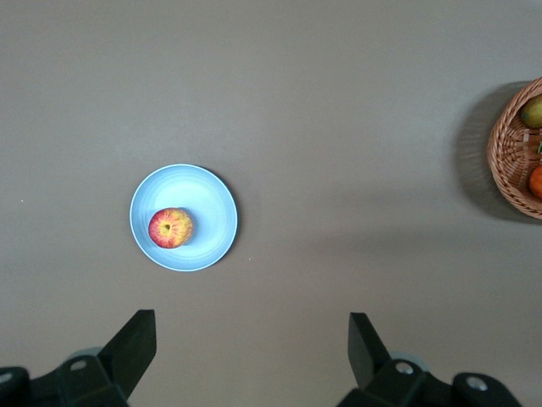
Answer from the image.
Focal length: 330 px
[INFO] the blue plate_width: 20.0 cm
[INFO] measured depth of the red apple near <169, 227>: 56.6 cm
